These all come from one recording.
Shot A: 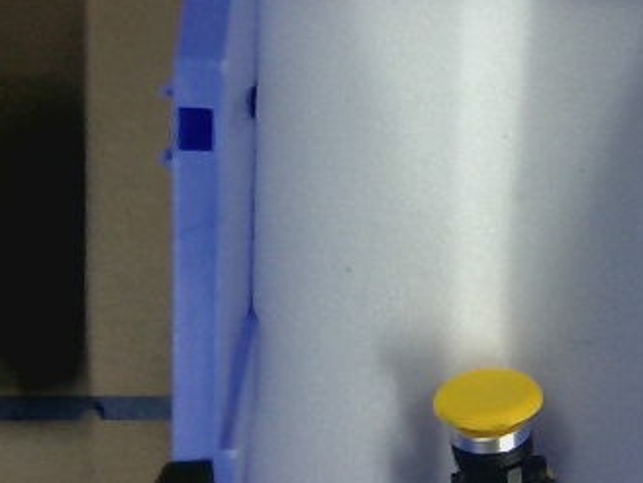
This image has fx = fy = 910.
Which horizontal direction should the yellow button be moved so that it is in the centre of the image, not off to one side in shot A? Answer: left
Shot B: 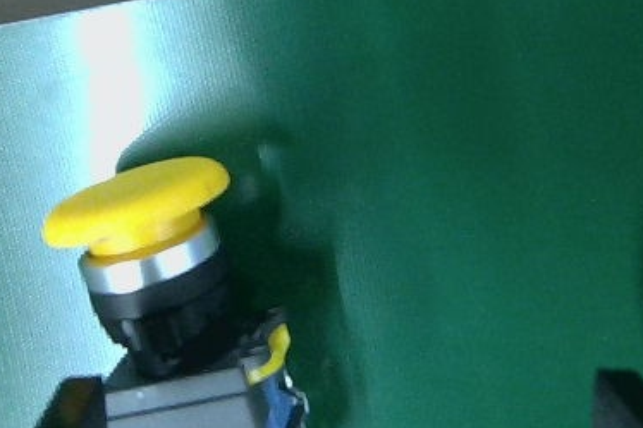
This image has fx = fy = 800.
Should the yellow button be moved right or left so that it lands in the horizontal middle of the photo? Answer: right
